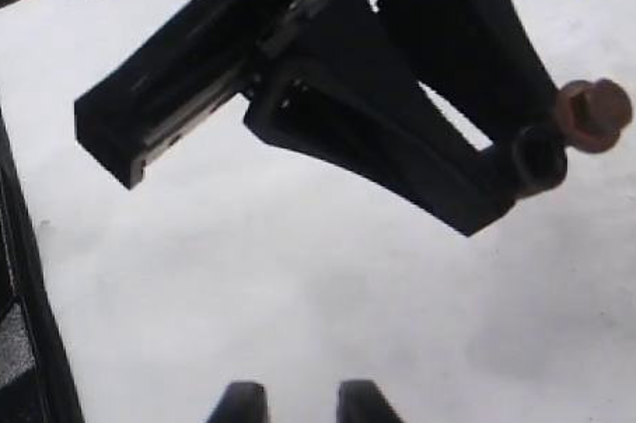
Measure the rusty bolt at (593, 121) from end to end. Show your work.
Actual span ≈ 1.8 cm
Edges: (591, 83), (595, 152)
Span in the image = √((595 − 591)² + (152 − 83)²) = 69 px
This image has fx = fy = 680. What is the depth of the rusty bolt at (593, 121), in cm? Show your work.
Distance from the camera = focal length × actual span / span in the image = 680 × 1.8 / 69 = 17.7 cm
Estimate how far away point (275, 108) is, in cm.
19.1
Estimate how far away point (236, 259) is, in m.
0.319
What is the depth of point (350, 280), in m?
0.292
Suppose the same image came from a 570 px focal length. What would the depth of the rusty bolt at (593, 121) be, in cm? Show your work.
Distance from the camera = focal length × actual span / span in the image = 570 × 1.8 / 69 = 14.9 cm
